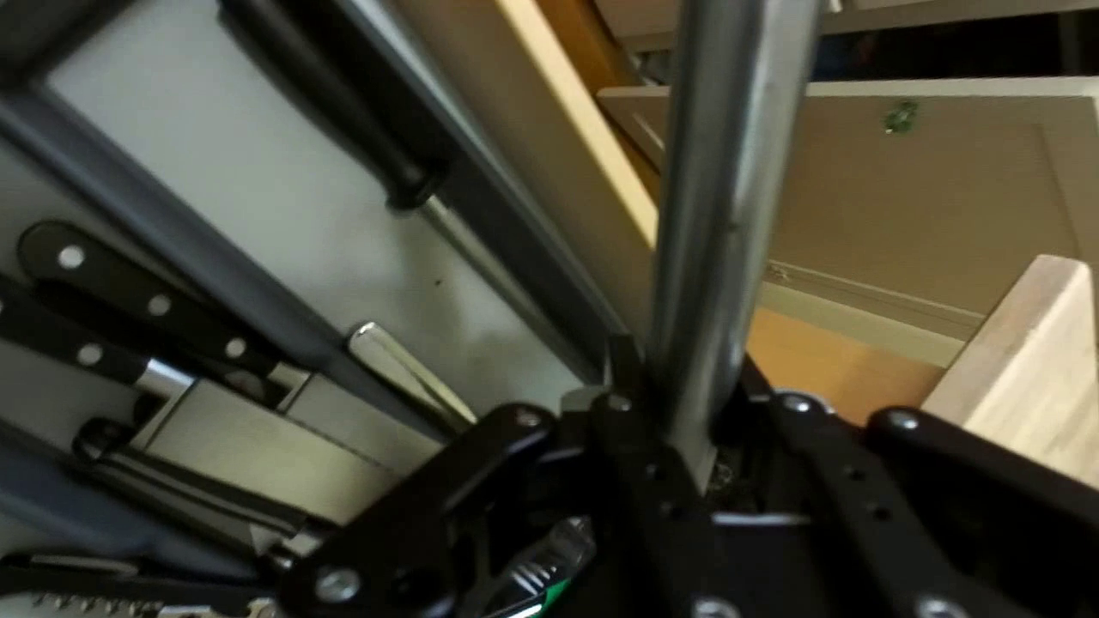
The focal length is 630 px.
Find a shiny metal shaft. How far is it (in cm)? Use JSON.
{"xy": [745, 37], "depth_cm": 9.5}
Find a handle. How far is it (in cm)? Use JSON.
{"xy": [292, 48], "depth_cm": 24.9}
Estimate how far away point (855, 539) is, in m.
0.08
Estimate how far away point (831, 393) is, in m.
0.37
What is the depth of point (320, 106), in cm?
26.4
